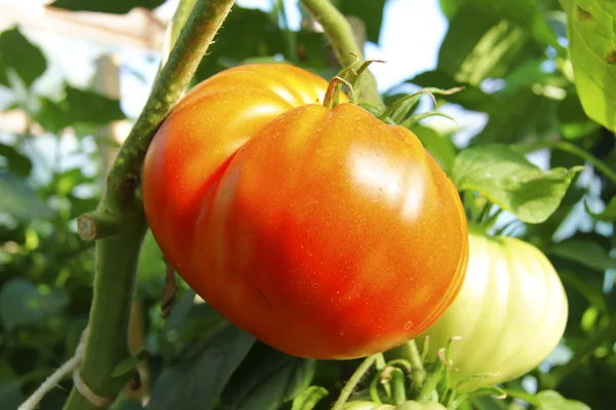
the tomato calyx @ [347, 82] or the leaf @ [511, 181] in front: the tomato calyx
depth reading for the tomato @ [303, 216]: 25.1 cm
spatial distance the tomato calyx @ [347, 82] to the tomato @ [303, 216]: 5.1 cm
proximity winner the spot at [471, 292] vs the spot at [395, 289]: the spot at [395, 289]
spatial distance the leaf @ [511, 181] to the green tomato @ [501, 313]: 4.9 cm
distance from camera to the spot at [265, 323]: 26.3 cm
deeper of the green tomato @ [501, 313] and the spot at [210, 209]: the green tomato @ [501, 313]
